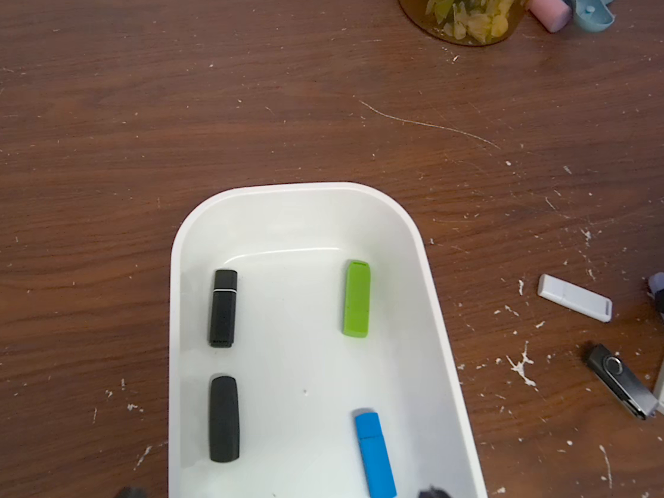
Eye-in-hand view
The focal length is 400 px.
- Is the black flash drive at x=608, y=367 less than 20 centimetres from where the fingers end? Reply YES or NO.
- NO
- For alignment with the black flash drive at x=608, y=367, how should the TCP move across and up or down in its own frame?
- right: 24.8 centimetres; down: 11.7 centimetres
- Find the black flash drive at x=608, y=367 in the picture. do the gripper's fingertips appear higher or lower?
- lower
